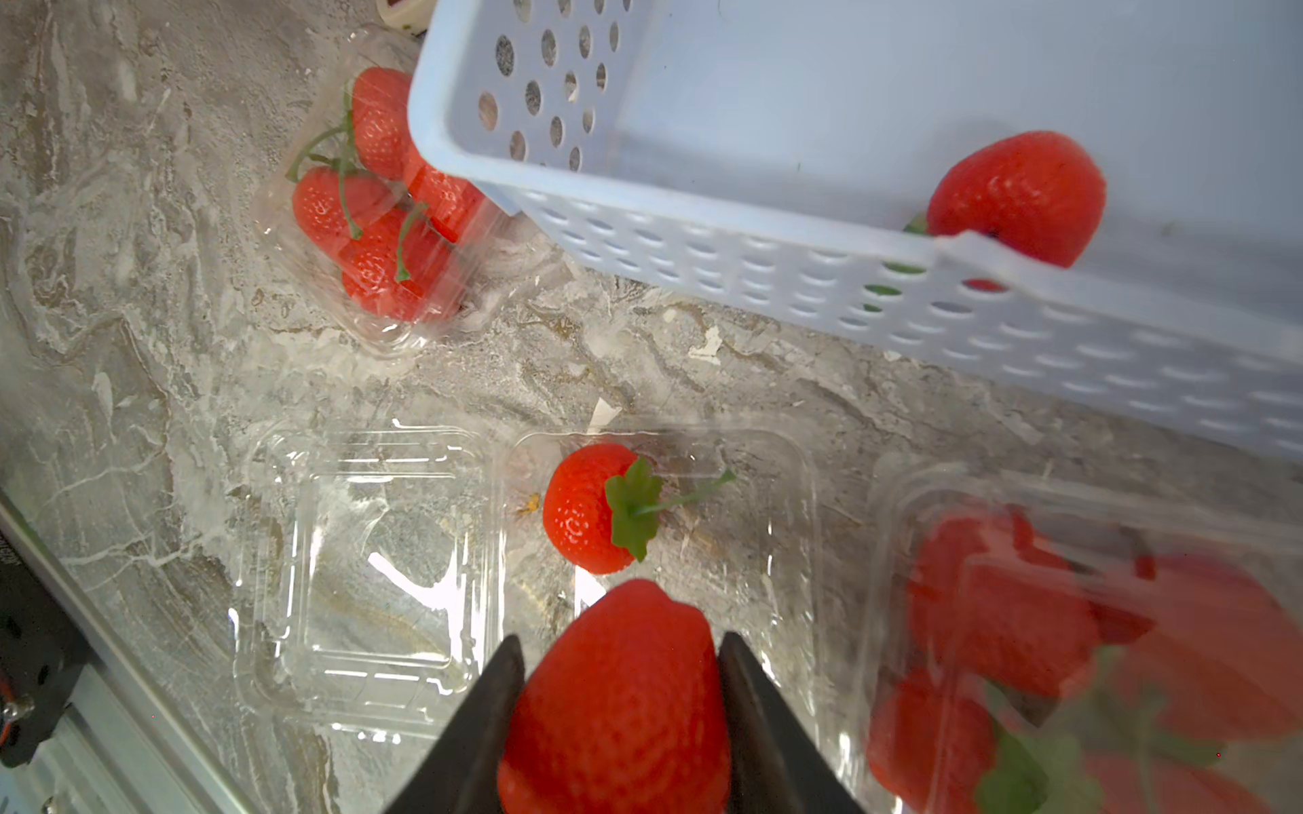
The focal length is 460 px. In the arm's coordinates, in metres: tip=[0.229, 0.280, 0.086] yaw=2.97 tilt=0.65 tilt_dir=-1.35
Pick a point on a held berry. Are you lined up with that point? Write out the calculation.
Held berry: pixel (619, 696)
Spot straight below the gripper: (628, 661)
Error right in the picture ≈ 0.005 m
Error up in the picture ≈ 0.003 m
Picture right, in the arm's axes = (cos(yaw), sin(yaw)) = (cos(2.97), sin(2.97)) = (-0.985, 0.171)
Picture up, in the arm's axes = (-sin(yaw), cos(yaw)) = (-0.171, -0.985)
Move = error right × picture right + error up × picture up = 0.005 × (-0.985, 0.171) + 0.003 × (-0.171, -0.985) = (-0.005, -0.002) m
Goal = tip + move = (0.229, 0.280) + (-0.005, -0.002) = (0.224, 0.278) m
Length of the move = √((-0.005)² + (-0.002)²) = 0.005 m
Lined up (within 0.02 m)? 0.005 < 0.02, so yes
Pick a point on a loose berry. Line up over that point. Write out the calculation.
Loose berry: pixel (598, 507)
Spot straight below the gripper: (628, 661)
Error right in the picture ≈ -0.023 m
Error up in the picture ≈ 0.026 m
Picture right, in the arm's axes = (cos(yaw), sin(yaw)) = (cos(2.97), sin(2.97)) = (-0.985, 0.171)
Picture up, in the arm's axes = (-sin(yaw), cos(yaw)) = (-0.171, -0.985)
Move = error right × picture right + error up × picture up = -0.023 × (-0.985, 0.171) + 0.026 × (-0.171, -0.985) = (0.018, -0.030) m
Goal = tip + move = (0.229, 0.280) + (0.018, -0.030) = (0.247, 0.250) m
Length of the move = √(0.018² + (-0.030)²) = 0.035 m
Lined up before the move (within 0.02 m)? 0.035 ≥ 0.02, so no
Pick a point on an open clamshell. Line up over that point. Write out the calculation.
Open clamshell: pixel (361, 578)
Spot straight below the gripper: (628, 661)
Error right in the picture ≈ -0.144 m
Error up in the picture ≈ -0.010 m, ignoring height (the point only appears above the landing spot because of the viewpoint)
Picture right, in the arm's axes = (cos(yaw), sin(yaw)) = (cos(2.97), sin(2.97)) = (-0.985, 0.171)
Picture up, in the arm's axes = (-sin(yaw), cos(yaw)) = (-0.171, -0.985)
Move = error right × picture right + error up × picture up = -0.144 × (-0.985, 0.171) + (-0.010) × (-0.171, -0.985) = (0.144, -0.015) m
Goal = tip + move = (0.229, 0.280) + (0.144, -0.015) = (0.373, 0.265) m
Length of the move = √(0.144² + (-0.015)²) = 0.145 m
Lined up before the move (within 0.02 m)? 0.145 ≥ 0.02, so no
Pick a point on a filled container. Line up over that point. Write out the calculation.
Filled container: pixel (388, 211)
Spot straight below the gripper: (628, 661)
Error right in the picture ≈ -0.107 m
Error up in the picture ≈ 0.127 m
Picture right, in the arm's axes = (cos(yaw), sin(yaw)) = (cos(2.97), sin(2.97)) = (-0.985, 0.171)
Picture up, in the arm's axes = (-sin(yaw), cos(yaw)) = (-0.171, -0.985)
Move = error right × picture right + error up × picture up = -0.107 × (-0.985, 0.171) + 0.127 × (-0.171, -0.985) = (0.084, -0.143) m
Goal = tip + move = (0.229, 0.280) + (0.084, -0.143) = (0.313, 0.137) m
Length of the move = √(0.084² + (-0.143)²) = 0.166 m
Lined up before the move (within 0.02 m)? 0.166 ≥ 0.02, so no
